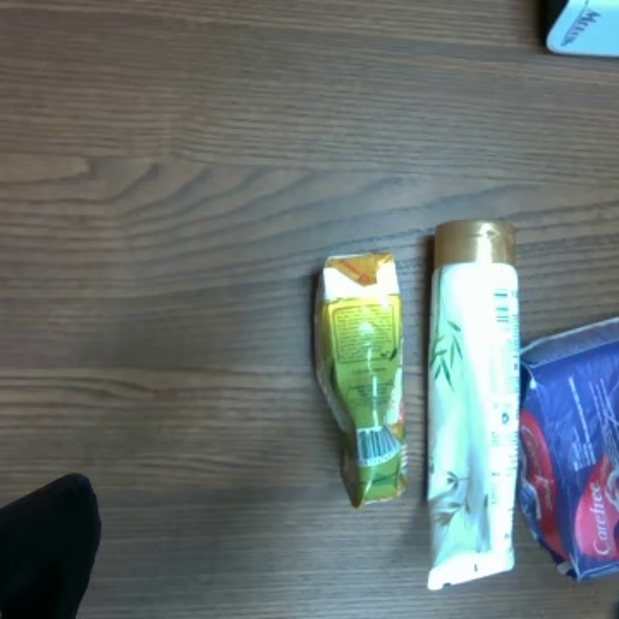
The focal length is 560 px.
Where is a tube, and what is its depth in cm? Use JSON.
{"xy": [475, 286], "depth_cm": 30.8}
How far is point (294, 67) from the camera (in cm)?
34.8
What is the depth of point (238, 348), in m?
0.33
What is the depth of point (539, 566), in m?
0.36
